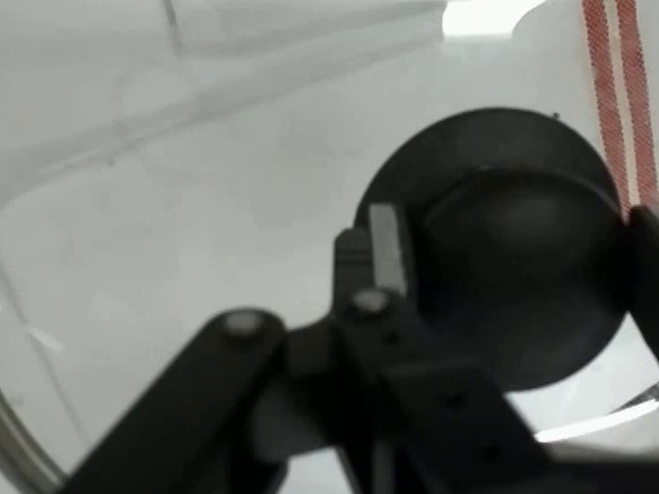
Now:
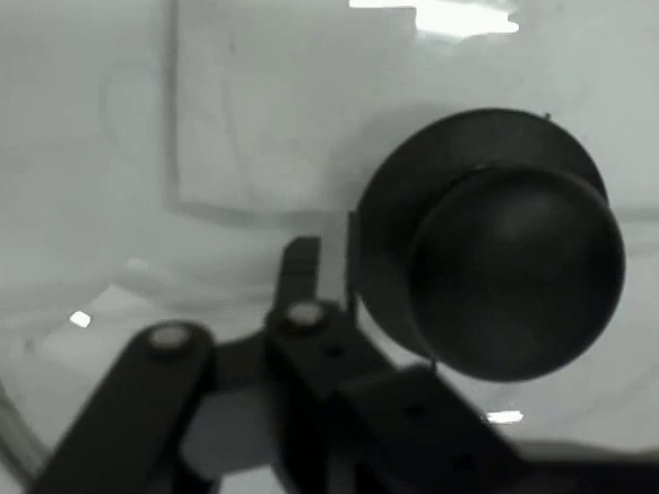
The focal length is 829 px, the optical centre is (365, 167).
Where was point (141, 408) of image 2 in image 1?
on the gripper
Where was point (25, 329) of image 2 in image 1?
[104, 176]
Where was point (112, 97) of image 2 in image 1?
[119, 5]
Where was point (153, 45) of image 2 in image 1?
out of view
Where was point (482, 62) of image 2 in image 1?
out of view
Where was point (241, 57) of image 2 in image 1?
out of view
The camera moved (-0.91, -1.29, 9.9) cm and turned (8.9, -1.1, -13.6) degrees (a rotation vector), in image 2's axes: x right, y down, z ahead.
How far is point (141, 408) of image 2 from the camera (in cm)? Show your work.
In image 1: it moves with the camera, so can't triangulate
Estimated depth ~ 10.0 cm
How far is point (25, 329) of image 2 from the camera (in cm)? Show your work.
In image 1: (104, 176)
Lens distortion: small
Corrected for the turn = (104, 176) rotated by (-8.9, 1.1, 13.6) degrees = (109, 244)
Parallax in y = 244 - 329 = -85 px
Pixels from centre = 244 - 167 = 77 px
Depth = (focal length * move down - pixels from centre * move ahead) / parallax = (829 * (-1.29) - 77 * 9.9) / (-85) = (-1069.41 - 762.3) / (-85) = -1831.71 / (-85) = 21.5 cm
